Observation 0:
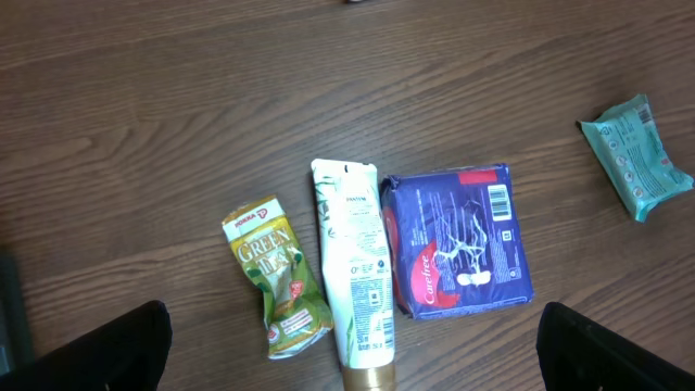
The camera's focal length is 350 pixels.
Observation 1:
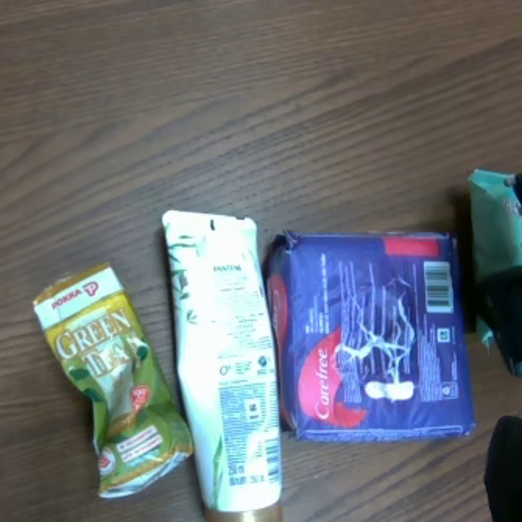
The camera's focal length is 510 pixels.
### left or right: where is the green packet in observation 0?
right

